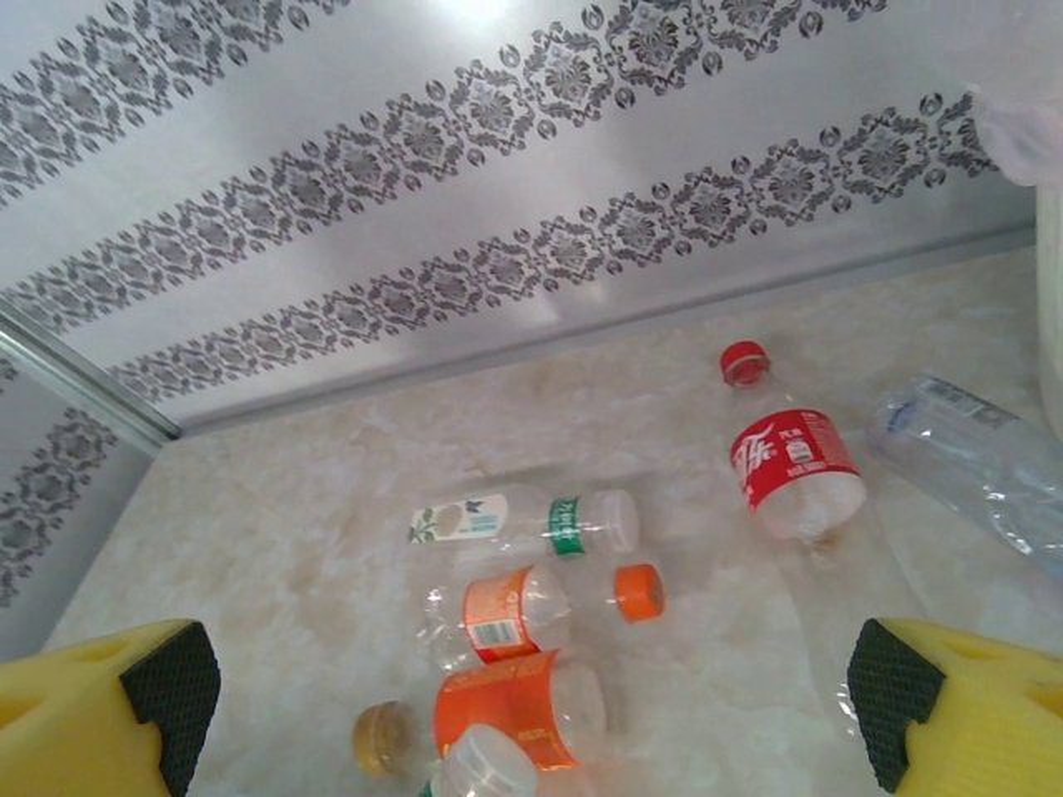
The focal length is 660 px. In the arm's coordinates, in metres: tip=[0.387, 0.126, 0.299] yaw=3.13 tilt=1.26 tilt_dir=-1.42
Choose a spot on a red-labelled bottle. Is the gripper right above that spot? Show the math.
Red-labelled bottle: pixel (794, 464)
Going straight down, the gripper lands: below the image
Offset right in the image ≈ 0.044 m
Offset up in the image ≈ 0.178 m
Image right, in the arm's axes = (cos(yaw), sin(yaw)) = (cos(3.13), sin(3.13)) = (-1.000, 0.012)
Image up, in the arm's axes = (-sin(yaw), cos(yaw)) = (-0.012, -1.000)
Move = offset right * image right + offset up * image up = 0.044 * (-1.000, 0.012) + 0.178 * (-0.012, -1.000) = (-0.046, -0.177) m
Target = tip + move = (0.387, 0.126) + (-0.046, -0.177) = (0.341, -0.051) m
Distance to move = sqrt((-0.046)^2 + (-0.177)^2) = 0.183 m
Lined up (within 0.02 m)? 0.183 >= 0.02, so no
